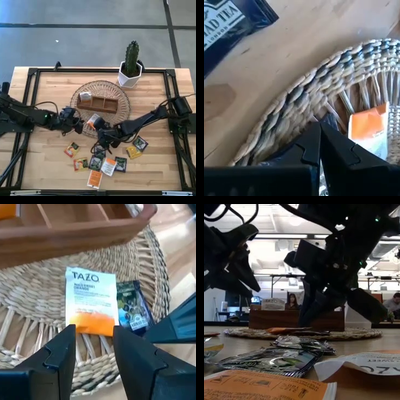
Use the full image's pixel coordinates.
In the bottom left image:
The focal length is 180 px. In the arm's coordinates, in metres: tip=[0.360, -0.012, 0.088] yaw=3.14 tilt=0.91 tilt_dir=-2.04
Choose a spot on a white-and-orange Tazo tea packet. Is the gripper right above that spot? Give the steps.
White-and-orange Tazo tea packet: pixel (91, 299)
Going straight down, the gripper lands at: (52, 352)
Gap right in the picture ≈ 0.039 m
Gap up in the picture ≈ 0.061 m
Picture right, in the arm's axes = (cos(yaw), sin(yaw)) = (cos(3.14), sin(3.14)) = (-1.000, 0.002)
Picture up, in the arm's axes = (-sin(yaw), cos(yaw)) = (-0.002, -1.000)
Move = gap right · picture right + gap up · picture up = 0.039 · (-1.000, 0.002) + 0.061 · (-0.002, -1.000) = (-0.039, -0.061) m
Goal = tip + move = (0.360, -0.012) + (-0.039, -0.061) = (0.321, -0.073) m
Distance to move = √((-0.039)² + (-0.061)²) = 0.072 m
Lined up (within 0.02 m)? 0.072 ≥ 0.02, so no
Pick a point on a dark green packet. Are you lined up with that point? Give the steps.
Dark green packet: pixel (132, 306)
Going straight down, the gripper lands at: (52, 352)
Gap right in the picture ≈ 0.100 m
Gap up in the picture ≈ 0.065 m
Picture right, in the arm's axes = (cos(yaw), sin(yaw)) = (cos(3.14), sin(3.14)) = (-1.000, 0.002)
Picture up, in the arm's axes = (-sin(yaw), cos(yaw)) = (-0.002, -1.000)
Move = gap right · picture right + gap up · picture up = 0.100 · (-1.000, 0.002) + 0.065 · (-0.002, -1.000) = (-0.100, -0.065) m
Goal = tip + move = (0.360, -0.012) + (-0.100, -0.065) = (0.260, -0.077) m
Distance to move = √((-0.100)² + (-0.065)²) = 0.119 m
Lined up (within 0.02 m)? 0.119 ≥ 0.02, so no
